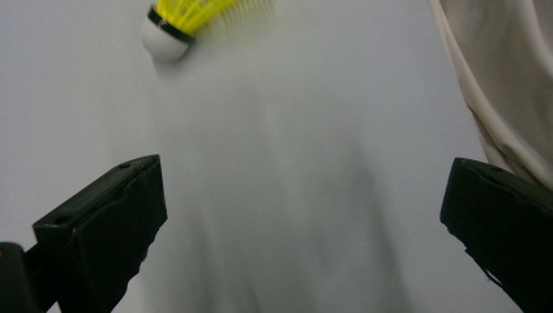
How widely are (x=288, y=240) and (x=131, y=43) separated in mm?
163

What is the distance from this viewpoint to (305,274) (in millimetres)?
163

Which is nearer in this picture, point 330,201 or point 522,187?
point 522,187

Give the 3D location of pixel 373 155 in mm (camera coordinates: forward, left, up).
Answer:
(161, -55, 1)

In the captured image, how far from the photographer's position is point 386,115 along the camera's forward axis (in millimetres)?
161

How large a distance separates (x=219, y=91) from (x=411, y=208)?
0.131 meters

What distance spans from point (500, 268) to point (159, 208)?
3.73 inches

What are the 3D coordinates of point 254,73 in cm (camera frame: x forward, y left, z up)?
(17.3, 1.3, 5.1)

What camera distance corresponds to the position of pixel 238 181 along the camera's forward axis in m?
0.171

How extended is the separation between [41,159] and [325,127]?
0.192 m

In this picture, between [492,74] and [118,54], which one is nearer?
[492,74]

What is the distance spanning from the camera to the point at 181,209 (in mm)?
175

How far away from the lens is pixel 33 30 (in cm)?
19.8

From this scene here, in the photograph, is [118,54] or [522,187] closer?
[522,187]

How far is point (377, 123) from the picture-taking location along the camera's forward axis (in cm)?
16.2

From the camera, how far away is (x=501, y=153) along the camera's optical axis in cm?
16.0

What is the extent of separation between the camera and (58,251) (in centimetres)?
5.6
